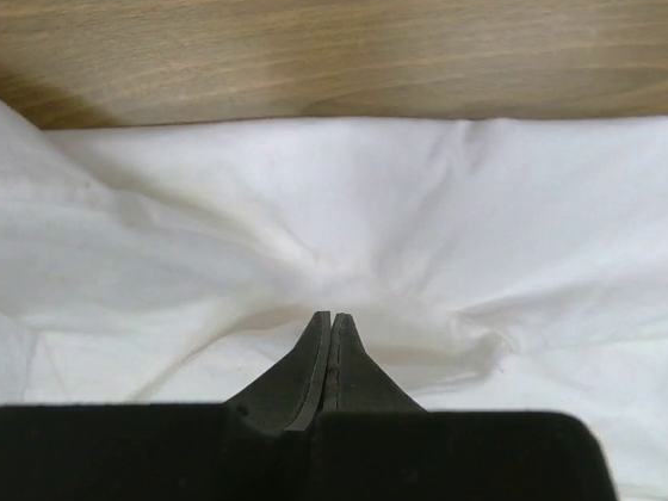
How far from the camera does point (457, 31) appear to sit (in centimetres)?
17.9

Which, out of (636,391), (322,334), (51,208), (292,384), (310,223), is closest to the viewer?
(292,384)

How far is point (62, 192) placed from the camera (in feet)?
0.479

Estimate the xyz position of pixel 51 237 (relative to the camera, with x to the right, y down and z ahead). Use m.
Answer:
(-0.091, -0.004, 0.154)

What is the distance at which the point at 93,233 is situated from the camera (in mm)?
156

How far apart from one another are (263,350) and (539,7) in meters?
0.177

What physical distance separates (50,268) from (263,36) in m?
0.113

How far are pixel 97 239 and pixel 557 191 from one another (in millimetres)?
176

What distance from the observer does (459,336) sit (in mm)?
210

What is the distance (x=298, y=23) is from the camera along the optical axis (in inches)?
6.94

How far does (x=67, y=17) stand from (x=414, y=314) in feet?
0.576

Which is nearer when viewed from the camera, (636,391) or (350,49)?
(350,49)

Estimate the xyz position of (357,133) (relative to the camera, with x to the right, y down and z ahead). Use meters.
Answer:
(0.009, -0.046, 0.183)

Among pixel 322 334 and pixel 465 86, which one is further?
pixel 465 86

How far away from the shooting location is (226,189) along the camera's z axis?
0.187 m

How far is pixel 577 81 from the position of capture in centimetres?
18.7

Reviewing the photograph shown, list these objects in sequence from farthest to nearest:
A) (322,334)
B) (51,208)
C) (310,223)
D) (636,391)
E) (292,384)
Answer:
1. (636,391)
2. (310,223)
3. (51,208)
4. (322,334)
5. (292,384)

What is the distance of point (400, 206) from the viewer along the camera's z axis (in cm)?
19.2

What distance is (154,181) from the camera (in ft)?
0.604

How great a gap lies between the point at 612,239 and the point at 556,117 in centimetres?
6.0

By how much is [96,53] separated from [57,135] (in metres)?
0.035

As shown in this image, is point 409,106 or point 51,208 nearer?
point 51,208

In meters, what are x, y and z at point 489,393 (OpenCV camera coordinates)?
(0.078, 0.072, 0.230)
